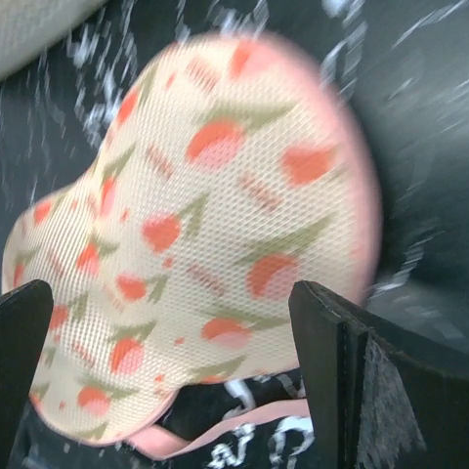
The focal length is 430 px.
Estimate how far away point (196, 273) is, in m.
0.21
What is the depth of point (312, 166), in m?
0.17
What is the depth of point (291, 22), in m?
0.21
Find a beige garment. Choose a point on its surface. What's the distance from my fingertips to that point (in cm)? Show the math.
Where the fingertips would meet: pixel (169, 287), depth ≈ 14.9 cm
Beige garment: pixel (219, 209), depth ≈ 19.6 cm
Ahead = object depth − fingertip depth = 19.6 − 14.9 = 4.7 cm
Right of the fingertips ≈ 2.0 cm
Down from the fingertips ≈ -3.1 cm
Distance = √(ahead² + right² + down²) = √(4.7² + 2.0² + (-3.1)²) = 6.0 cm
